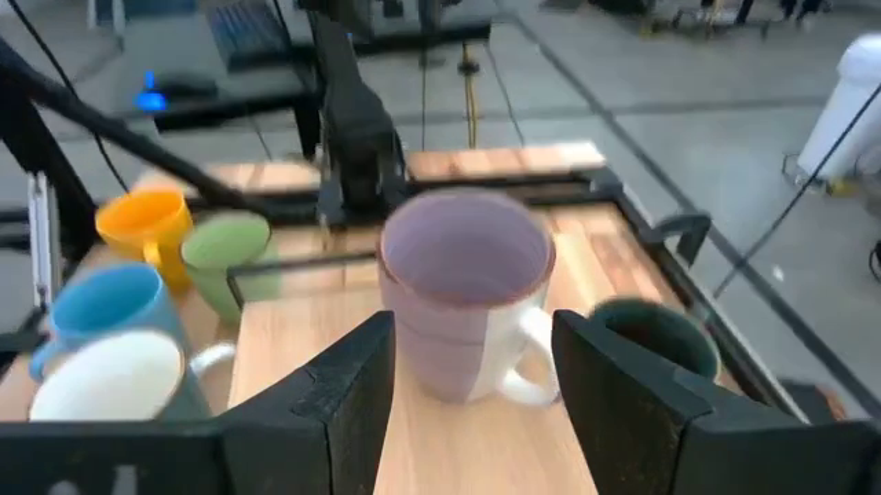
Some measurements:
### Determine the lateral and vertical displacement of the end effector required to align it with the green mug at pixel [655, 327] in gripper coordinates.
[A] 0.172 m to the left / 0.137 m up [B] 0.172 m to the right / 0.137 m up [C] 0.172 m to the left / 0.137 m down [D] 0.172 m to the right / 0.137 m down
[D]

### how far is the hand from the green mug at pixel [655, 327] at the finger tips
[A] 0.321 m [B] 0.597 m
[A]

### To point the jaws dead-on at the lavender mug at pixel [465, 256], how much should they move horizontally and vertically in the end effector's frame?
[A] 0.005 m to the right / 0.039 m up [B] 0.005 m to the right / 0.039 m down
[B]

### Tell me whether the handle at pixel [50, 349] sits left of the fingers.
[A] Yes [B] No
[A]

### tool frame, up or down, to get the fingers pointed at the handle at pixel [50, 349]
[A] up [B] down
[B]

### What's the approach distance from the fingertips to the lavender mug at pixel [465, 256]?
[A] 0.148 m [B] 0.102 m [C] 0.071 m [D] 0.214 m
[A]

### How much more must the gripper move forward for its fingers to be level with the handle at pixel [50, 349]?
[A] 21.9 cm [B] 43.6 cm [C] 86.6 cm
[A]

